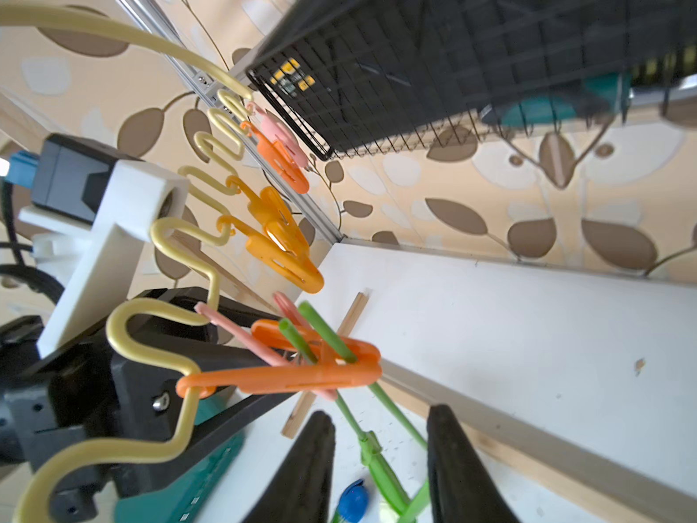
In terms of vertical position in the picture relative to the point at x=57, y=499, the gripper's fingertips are further up.
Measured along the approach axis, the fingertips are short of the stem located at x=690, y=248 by 224 mm.
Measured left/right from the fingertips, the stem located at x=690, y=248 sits 331 mm right.
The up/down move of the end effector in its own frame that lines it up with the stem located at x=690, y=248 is 43 mm down.
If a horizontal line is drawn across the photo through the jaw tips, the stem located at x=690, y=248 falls above it.
